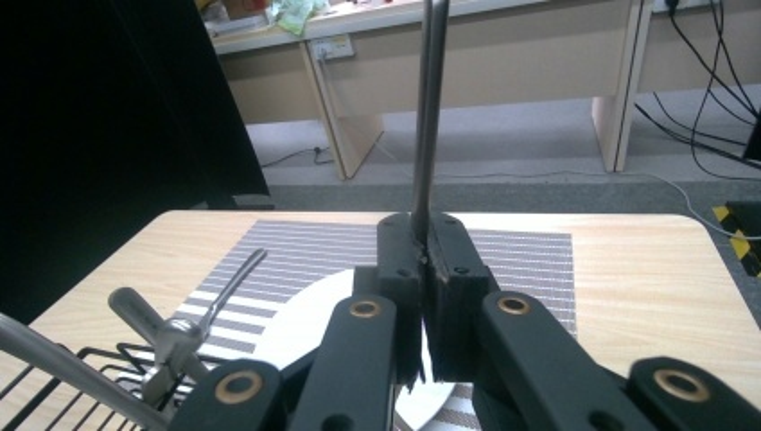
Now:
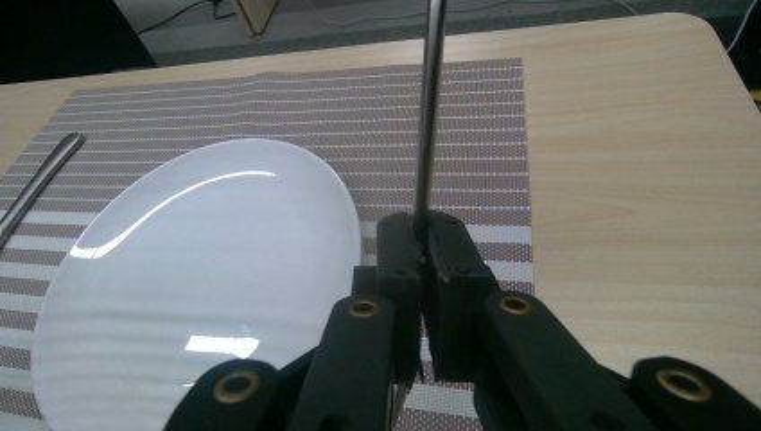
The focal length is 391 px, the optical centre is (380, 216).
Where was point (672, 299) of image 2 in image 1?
hidden
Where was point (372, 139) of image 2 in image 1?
hidden
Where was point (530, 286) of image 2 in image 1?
hidden
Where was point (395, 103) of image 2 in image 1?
[483, 254]
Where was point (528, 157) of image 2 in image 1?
[575, 299]
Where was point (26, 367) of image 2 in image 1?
hidden
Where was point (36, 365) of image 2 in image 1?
hidden
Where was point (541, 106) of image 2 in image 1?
[584, 267]
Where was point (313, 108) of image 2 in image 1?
hidden
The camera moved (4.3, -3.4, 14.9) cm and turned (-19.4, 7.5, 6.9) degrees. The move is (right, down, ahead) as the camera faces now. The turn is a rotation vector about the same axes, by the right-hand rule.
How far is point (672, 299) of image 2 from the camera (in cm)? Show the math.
Same point in image 1: hidden, so can't triangulate
Depth by eye ≈ 18.6 cm
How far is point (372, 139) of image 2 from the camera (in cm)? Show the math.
Same point in image 1: hidden, so can't triangulate
Depth by eye ≈ 28.2 cm
